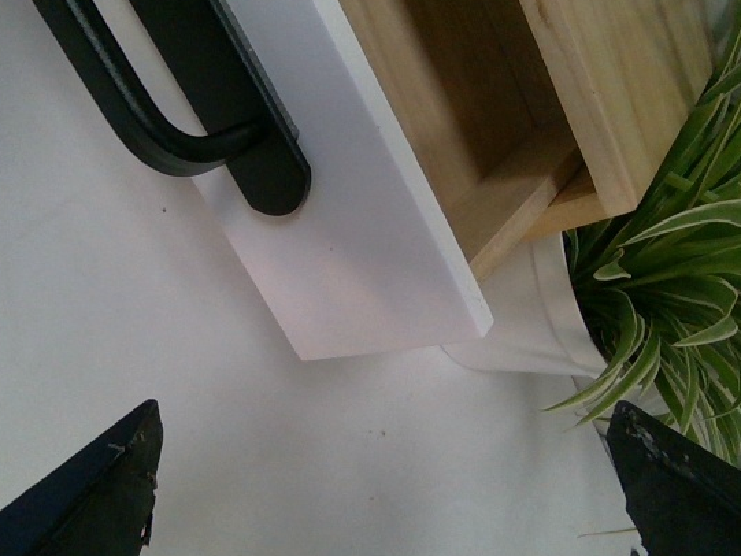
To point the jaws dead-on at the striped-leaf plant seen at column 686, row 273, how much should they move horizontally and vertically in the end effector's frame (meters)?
Go 0.193 meters right and 0.074 meters down.

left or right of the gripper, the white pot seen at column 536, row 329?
Right, as far as I can tell.

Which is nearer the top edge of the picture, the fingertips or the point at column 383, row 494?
The fingertips are nearer the top of the picture than the point at column 383, row 494.

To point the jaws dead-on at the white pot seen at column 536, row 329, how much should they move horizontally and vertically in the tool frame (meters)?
Move 0.126 meters right and 0.130 meters down.

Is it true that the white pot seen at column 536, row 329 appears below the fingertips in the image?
No.

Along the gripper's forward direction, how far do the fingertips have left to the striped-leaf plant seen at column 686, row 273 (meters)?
Approx. 0.196 meters.

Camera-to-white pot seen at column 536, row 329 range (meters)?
It's 0.358 meters away.

